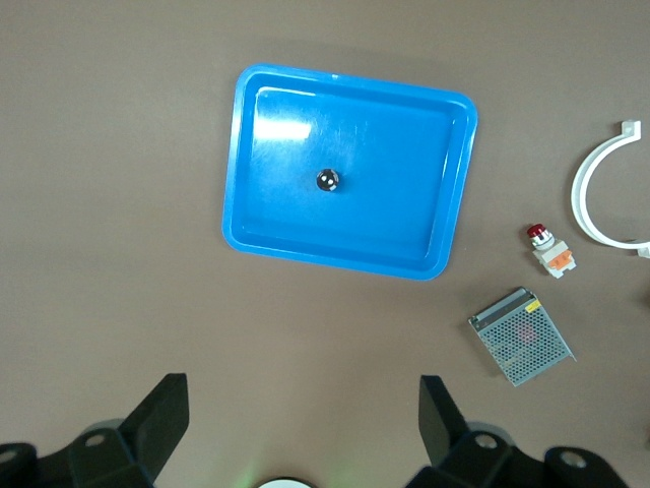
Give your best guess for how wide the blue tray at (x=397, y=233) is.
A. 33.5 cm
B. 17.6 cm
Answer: A.
